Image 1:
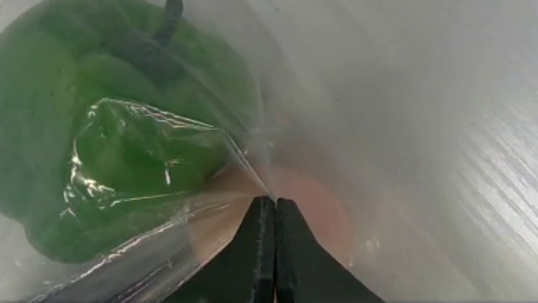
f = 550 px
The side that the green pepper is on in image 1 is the left.
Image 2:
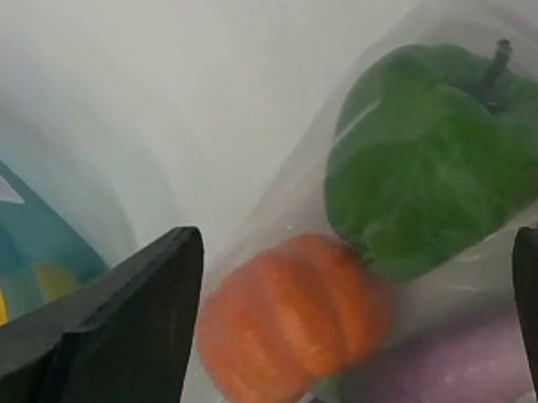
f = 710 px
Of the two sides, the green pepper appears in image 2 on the right.
